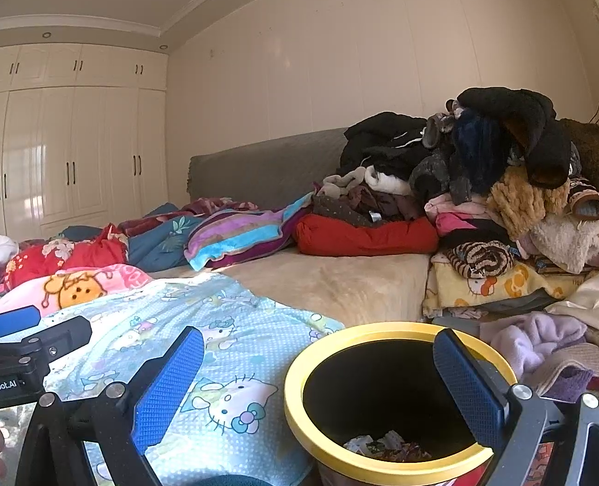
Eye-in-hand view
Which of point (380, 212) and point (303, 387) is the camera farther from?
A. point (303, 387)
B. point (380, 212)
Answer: B
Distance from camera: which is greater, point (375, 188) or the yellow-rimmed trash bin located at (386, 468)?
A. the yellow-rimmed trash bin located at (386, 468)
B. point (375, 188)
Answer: B
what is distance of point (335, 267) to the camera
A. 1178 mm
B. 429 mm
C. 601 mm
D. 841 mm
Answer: D
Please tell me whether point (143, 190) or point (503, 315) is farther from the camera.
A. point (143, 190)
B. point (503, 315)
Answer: A
